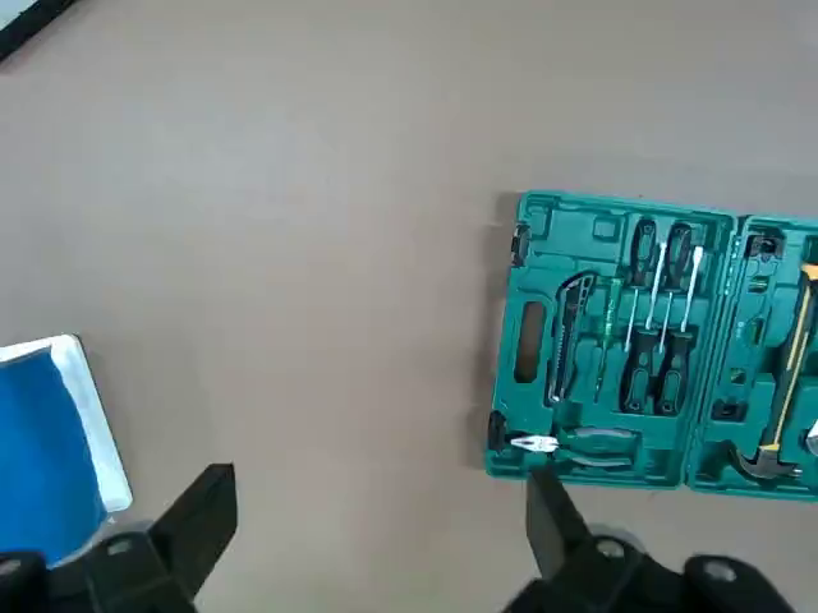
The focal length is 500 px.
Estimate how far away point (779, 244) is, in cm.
57.6
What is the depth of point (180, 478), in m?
0.65
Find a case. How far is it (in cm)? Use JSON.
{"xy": [708, 409], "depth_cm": 60.8}
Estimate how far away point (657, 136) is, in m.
0.58
